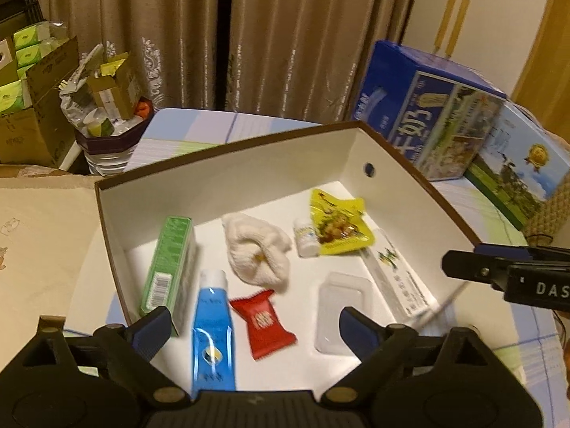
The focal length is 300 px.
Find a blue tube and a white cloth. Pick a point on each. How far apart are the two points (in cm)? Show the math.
Blue tube: pixel (212, 327), depth ≈ 28.3 cm
White cloth: pixel (258, 248), depth ≈ 30.5 cm
Difference in the image plane ≈ 9.1 cm
Depth difference = 30.5 − 28.3 = 2.2 cm
Total distance = √(difference in the image plane² + depth difference²) = √(9.1² + 2.2²) = 9.4 cm
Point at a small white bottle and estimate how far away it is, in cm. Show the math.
Location: (305, 237)
Opposite edges: (303, 222), (311, 257)
Size in pixels = √((311 − 303)² + (257 − 222)²) = 36 px
Real size ≈ 4.5 cm
Distance = focal length × real size ÷ size in pixels = 300 × 4.5 ÷ 36 = 37.5 cm
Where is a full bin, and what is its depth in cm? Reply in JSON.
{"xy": [109, 126], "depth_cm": 84.1}
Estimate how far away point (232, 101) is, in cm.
140.0
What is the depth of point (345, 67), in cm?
119.2
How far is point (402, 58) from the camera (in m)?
0.294
